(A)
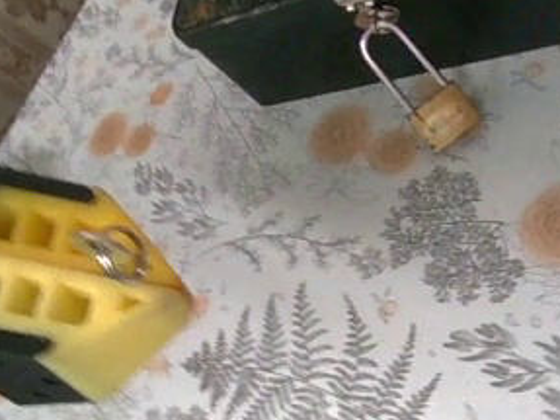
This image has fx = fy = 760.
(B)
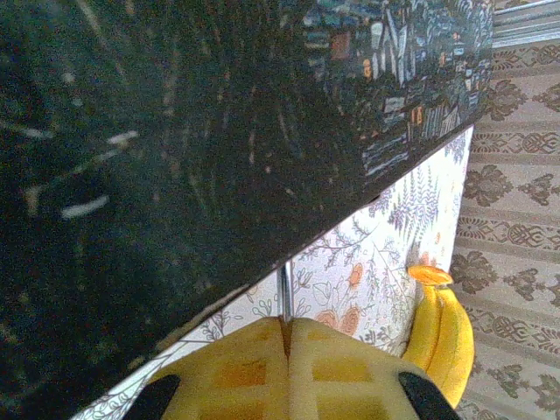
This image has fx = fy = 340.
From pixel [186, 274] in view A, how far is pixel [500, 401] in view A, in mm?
213 mm
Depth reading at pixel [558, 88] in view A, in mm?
382 mm
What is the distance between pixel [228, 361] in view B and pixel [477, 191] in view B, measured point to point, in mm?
588 mm
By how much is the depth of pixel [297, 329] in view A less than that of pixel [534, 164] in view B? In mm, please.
102 mm
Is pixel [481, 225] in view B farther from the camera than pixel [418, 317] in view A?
yes
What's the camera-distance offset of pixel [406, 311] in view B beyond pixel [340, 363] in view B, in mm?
306 mm
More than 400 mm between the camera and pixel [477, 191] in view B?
yes
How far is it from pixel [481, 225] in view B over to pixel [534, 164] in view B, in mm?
117 mm
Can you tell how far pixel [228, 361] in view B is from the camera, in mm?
71 mm
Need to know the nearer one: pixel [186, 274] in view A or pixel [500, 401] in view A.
pixel [500, 401] in view A
